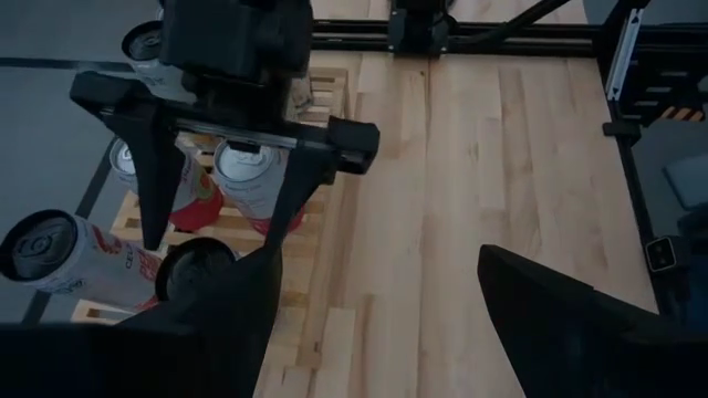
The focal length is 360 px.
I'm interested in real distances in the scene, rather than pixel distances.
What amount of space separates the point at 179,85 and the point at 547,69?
68.6cm

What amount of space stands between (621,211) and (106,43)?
2.692m

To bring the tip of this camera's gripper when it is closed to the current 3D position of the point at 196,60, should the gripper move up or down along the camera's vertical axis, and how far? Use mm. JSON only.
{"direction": "up", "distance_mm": 87}

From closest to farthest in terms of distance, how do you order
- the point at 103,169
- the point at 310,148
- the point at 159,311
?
the point at 159,311 → the point at 310,148 → the point at 103,169

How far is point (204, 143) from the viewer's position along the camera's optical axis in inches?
17.38

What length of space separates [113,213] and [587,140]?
5.871 feet

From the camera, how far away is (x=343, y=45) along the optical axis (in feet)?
2.536

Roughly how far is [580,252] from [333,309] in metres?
0.390

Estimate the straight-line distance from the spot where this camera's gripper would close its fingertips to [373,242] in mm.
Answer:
471

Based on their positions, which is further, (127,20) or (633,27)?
(127,20)

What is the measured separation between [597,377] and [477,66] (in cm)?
76.6

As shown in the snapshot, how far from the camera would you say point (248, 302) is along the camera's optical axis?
0.077 meters

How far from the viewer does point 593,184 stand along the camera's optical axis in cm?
60.1

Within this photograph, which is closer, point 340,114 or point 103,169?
point 340,114

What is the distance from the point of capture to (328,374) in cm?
49.6

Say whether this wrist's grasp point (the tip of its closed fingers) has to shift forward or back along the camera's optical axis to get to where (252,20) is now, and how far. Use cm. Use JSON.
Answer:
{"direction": "forward", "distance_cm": 5.8}

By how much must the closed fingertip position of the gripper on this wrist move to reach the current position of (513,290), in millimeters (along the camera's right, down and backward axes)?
(29, 3, 21)

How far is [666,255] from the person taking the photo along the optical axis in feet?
1.626

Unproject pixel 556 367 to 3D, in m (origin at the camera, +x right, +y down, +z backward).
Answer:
(0.042, 0.035, -0.075)

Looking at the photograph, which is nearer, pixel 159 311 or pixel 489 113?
pixel 159 311

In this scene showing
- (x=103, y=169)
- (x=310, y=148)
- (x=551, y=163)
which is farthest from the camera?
(x=103, y=169)

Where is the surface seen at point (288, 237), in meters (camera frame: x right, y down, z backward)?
(-0.078, 0.039, -0.409)

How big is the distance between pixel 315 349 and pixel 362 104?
1.492ft

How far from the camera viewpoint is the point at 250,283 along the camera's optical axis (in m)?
0.078

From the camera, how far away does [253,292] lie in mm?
80

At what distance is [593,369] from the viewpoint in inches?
2.56

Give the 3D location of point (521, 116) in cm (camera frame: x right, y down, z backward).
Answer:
(31.1, -16.2, -67.1)
